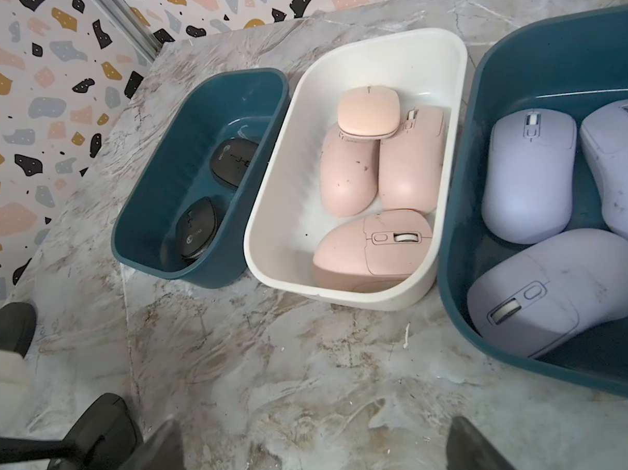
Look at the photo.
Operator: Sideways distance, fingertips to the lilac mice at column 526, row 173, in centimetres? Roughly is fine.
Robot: 15 centimetres right.
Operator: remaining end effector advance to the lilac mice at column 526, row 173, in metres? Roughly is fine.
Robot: Roughly 0.18 metres.
